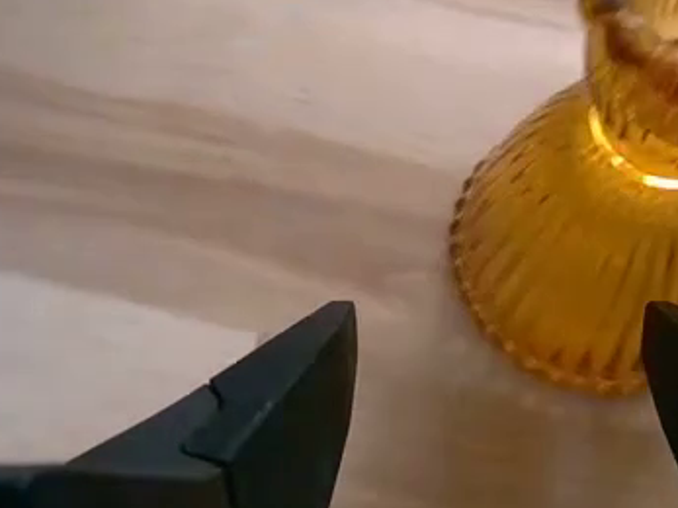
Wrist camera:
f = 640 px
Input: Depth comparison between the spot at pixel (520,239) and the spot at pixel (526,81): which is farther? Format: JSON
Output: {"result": "spot at pixel (526,81)"}
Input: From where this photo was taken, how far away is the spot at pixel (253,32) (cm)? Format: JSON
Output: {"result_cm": 19.9}
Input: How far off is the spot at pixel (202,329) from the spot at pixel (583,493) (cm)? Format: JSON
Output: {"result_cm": 10.0}
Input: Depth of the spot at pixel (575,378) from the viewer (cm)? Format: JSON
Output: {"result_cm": 14.2}
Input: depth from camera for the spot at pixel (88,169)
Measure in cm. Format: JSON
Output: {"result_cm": 19.1}
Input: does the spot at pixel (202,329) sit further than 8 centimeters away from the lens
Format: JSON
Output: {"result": true}
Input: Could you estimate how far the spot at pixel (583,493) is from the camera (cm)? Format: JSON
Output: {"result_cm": 13.9}
